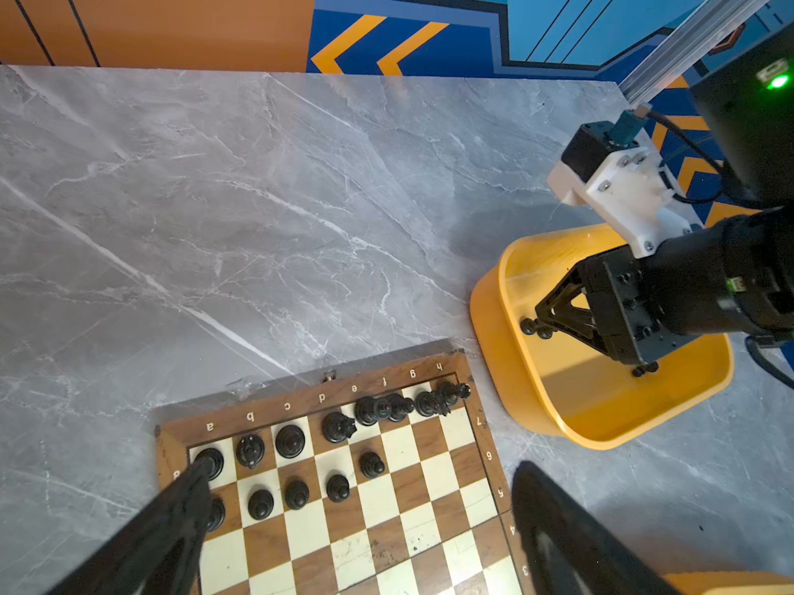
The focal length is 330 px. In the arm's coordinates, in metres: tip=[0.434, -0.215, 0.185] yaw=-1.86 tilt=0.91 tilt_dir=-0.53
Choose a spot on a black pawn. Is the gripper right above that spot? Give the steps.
Black pawn: at (290, 439)
Where the gripper would land: (295, 461)
Gap right in the picture ≈ -0.005 m
Gap up in the picture ≈ 0.013 m
Picture right, in the arm's axes = (cos(yaw), sin(yaw)) = (cos(-1.86), sin(-1.86)) = (-0.285, -0.958)
Picture up, in the arm's axes = (-sin(yaw), cos(yaw)) = (0.958, -0.285)
Move = gap right × picture right + gap up × picture up = -0.005 × (-0.285, -0.958) + 0.013 × (0.958, -0.285) = (0.014, 0.001) m
Goal = tip + move = (0.434, -0.215) + (0.014, 0.001) = (0.448, -0.214) m
Distance to move = √(0.014² + 0.001²) = 0.014 m
Lined up (within 0.02 m)? 0.014 < 0.02, so yes
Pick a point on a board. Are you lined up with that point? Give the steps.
Board: at (419, 534)
Where the gripper would land: (295, 461)
Gap right in the picture ≈ 0.090 m
Gap up in the picture ≈ -0.045 m
Picture right, in the arm's axes = (cos(yaw), sin(yaw)) = (cos(-1.86), sin(-1.86)) = (-0.285, -0.958)
Picture up, in the arm's axes = (-sin(yaw), cos(yaw)) = (0.958, -0.285)
Move = gap right × picture right + gap up × picture up = 0.090 × (-0.285, -0.958) + (-0.045) × (0.958, -0.285) = (-0.069, -0.073) m
Goal = tip + move = (0.434, -0.215) + (-0.069, -0.073) = (0.365, -0.288) m
Distance to move = √((-0.069)² + (-0.073)²) = 0.100 m
Lined up (within 0.02 m)? 0.100 ≥ 0.02, so no
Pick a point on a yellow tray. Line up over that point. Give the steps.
Yellow tray: at (571, 393)
Where the gripper would land: (295, 461)
Gap right in the picture ≈ 0.265 m
Gap up in the picture ≈ 0.051 m
Picture right, in the arm's axes = (cos(yaw), sin(yaw)) = (cos(-1.86), sin(-1.86)) = (-0.285, -0.958)
Picture up, in the arm's axes = (-sin(yaw), cos(yaw)) = (0.958, -0.285)
Move = gap right × picture right + gap up × picture up = 0.265 × (-0.285, -0.958) + 0.051 × (0.958, -0.285) = (-0.027, -0.268) m
Goal = tip + move = (0.434, -0.215) + (-0.027, -0.268) = (0.407, -0.483) m
Distance to move = √((-0.027)² + (-0.268)²) = 0.269 m
Lined up already (within 0.02 m)? 0.269 ≥ 0.02, so no
